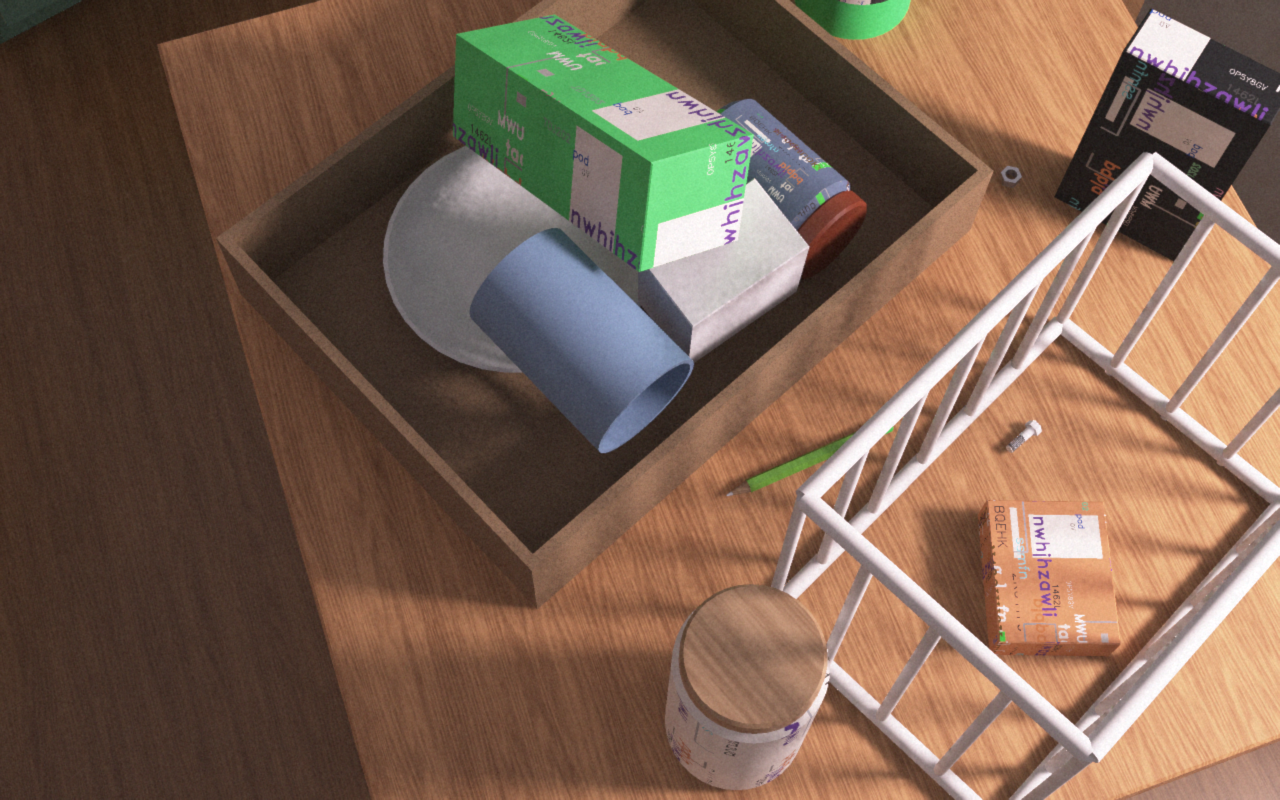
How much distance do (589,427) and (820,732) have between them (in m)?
0.233

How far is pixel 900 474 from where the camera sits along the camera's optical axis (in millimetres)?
1018

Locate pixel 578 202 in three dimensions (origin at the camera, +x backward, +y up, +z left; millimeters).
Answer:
(-947, 117, 36)

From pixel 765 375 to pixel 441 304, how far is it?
22.8 centimetres

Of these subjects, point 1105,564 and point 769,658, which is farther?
point 1105,564

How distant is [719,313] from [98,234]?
1080 mm

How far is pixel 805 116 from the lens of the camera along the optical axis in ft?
3.744

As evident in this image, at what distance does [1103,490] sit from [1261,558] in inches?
9.46

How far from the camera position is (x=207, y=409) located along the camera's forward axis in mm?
1717

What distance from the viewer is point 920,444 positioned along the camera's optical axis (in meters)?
1.040

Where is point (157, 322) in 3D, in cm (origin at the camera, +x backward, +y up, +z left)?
(-176.0, 8.5, 53.0)

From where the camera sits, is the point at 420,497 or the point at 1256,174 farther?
the point at 1256,174

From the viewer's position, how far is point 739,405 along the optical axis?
99.5 cm

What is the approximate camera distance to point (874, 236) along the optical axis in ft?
3.612

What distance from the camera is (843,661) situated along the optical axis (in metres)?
0.979

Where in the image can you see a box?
[1048,578]

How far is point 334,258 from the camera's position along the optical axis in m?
1.088
